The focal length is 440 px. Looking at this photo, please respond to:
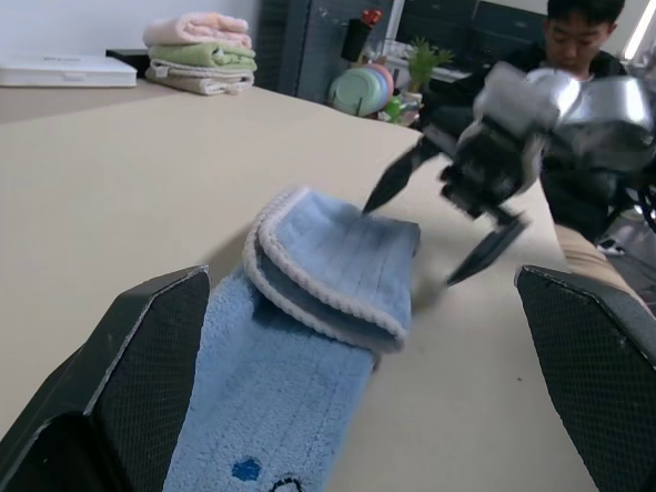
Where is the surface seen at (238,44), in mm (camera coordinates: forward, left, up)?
(777, 162, 362)

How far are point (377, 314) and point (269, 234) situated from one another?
84mm

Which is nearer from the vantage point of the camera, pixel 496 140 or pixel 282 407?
pixel 282 407

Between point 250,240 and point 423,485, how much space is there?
163mm

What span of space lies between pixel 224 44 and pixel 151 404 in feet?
2.563

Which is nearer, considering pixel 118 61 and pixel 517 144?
pixel 517 144

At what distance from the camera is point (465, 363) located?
258 mm

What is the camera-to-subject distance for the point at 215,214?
1.174 feet

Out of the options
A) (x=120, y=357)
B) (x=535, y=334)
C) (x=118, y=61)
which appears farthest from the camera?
(x=118, y=61)

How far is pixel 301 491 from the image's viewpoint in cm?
16.3

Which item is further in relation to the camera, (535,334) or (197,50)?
(197,50)

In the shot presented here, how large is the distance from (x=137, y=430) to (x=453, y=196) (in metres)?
0.285

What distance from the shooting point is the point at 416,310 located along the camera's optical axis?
299 mm

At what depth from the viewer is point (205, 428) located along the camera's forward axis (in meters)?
0.174

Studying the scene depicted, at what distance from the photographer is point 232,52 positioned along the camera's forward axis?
75.9cm

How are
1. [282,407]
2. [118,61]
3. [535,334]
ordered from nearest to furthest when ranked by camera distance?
[535,334]
[282,407]
[118,61]

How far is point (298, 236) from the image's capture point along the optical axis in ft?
0.981

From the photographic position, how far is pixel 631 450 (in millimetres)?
65

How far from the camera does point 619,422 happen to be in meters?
0.067

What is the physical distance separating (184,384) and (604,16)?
1.381 metres

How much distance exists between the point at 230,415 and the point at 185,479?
0.032 metres

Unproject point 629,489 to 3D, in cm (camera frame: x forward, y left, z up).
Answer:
(6.4, -4.4, -3.6)

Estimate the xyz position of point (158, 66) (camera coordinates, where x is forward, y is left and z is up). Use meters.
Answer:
(0.718, 0.283, 0.300)
